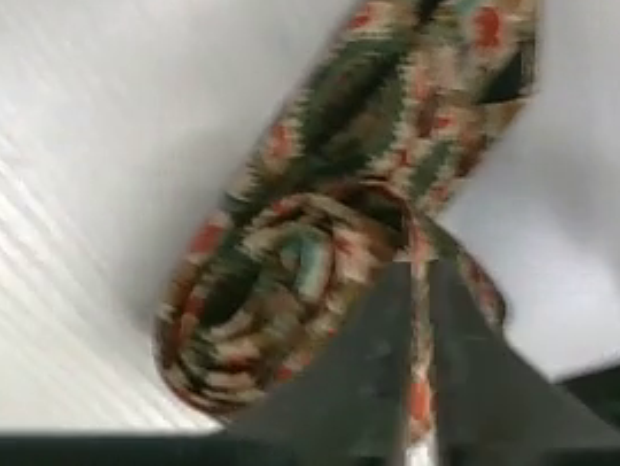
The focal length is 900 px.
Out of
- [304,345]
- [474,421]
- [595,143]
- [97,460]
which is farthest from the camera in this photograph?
[595,143]

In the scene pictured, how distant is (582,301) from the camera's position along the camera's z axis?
1.237 ft

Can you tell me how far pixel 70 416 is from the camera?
0.265 m

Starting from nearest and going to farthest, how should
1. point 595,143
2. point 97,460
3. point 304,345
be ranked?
point 97,460 < point 304,345 < point 595,143

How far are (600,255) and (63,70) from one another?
240 millimetres

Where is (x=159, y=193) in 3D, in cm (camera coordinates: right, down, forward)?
(-4.0, -1.1, 25.0)

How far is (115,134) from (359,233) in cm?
7.3

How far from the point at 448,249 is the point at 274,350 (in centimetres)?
7.1

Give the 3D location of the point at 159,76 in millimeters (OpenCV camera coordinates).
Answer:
(-38, -41, 236)

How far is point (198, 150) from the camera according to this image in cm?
25.1

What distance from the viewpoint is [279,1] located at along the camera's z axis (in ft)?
0.801

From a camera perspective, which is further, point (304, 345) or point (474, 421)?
point (304, 345)

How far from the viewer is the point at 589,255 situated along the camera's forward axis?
0.366 metres

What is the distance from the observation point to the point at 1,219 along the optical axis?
23.1 cm

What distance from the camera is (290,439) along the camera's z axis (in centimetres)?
8.0

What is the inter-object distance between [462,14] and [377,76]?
0.034 metres

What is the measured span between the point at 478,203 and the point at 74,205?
14.3 centimetres

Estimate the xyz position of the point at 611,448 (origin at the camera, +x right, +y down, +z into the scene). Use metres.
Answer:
(0.012, 0.008, 0.034)

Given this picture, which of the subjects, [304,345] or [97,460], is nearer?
[97,460]

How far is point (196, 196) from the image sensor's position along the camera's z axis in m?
0.257

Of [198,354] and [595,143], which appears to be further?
[595,143]

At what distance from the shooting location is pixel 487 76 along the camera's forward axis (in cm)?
28.2

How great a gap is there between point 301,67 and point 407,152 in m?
0.045
